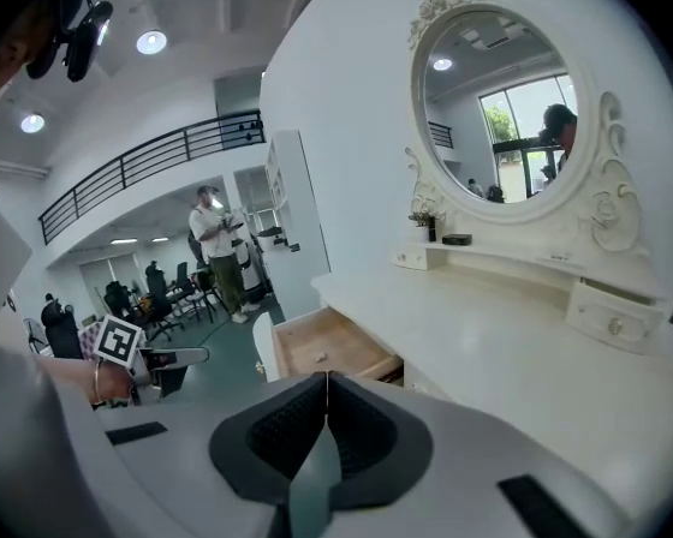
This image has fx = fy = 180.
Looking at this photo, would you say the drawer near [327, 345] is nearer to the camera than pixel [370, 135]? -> yes
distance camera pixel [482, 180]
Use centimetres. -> 40.7 centimetres
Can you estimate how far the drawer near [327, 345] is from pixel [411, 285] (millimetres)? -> 299 millimetres
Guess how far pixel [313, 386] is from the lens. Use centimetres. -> 8.6 centimetres
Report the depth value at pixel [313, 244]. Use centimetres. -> 173.3 centimetres
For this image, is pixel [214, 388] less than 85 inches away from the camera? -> yes
